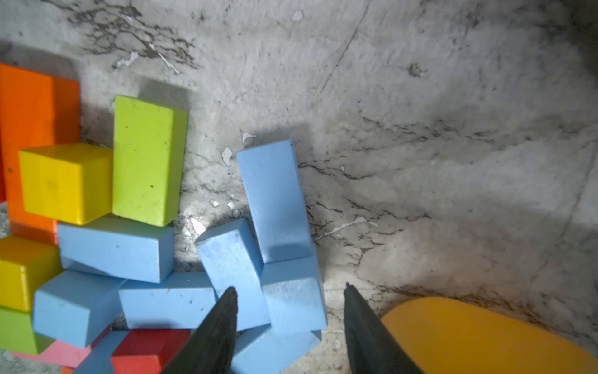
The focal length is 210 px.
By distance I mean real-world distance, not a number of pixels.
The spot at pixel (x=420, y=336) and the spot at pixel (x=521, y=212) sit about 3.5 inches from each other.
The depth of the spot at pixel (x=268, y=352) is 5.3 inches.
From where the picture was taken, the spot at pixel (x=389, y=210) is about 4.8 inches away.
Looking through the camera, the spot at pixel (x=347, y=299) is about 3.9 inches away.
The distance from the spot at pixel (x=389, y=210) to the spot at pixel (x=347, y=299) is 2.1 inches.
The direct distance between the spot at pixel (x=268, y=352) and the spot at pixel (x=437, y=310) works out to 4.1 inches.
